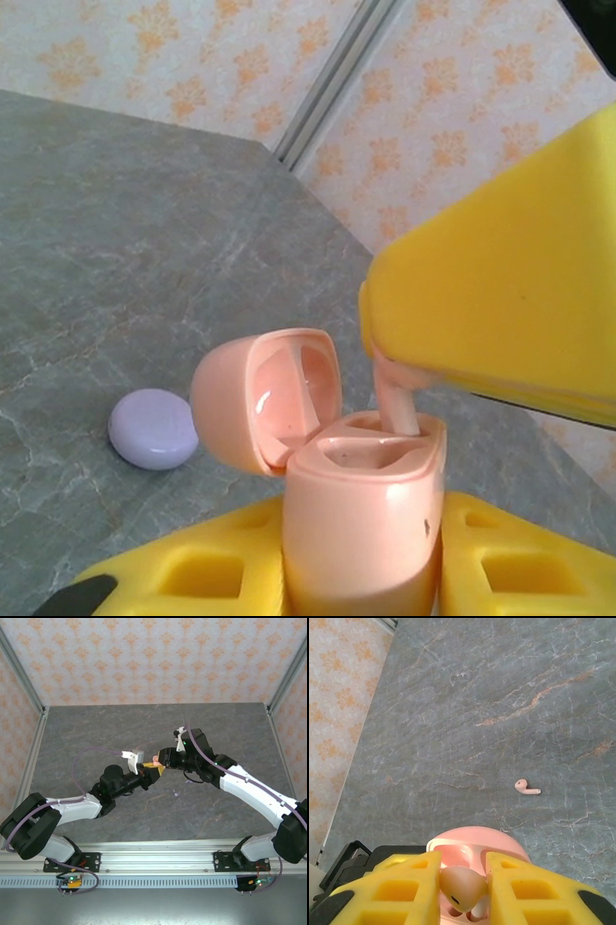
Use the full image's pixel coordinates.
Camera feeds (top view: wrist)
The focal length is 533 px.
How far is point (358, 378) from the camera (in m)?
0.47
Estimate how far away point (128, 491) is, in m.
0.27
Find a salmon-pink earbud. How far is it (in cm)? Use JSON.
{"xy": [396, 396], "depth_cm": 8.8}
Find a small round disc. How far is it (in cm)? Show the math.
Location: (153, 428)
Edges: (152, 389), (152, 470)
Span in pixels = 470 − 389 = 81 px
True span ≈ 4.7 cm
Distance = focal length × true span / span in pixels = 533 × 4.7 / 81 = 30.9 cm
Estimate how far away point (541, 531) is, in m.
0.08
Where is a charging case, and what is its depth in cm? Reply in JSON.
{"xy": [364, 520], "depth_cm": 6.5}
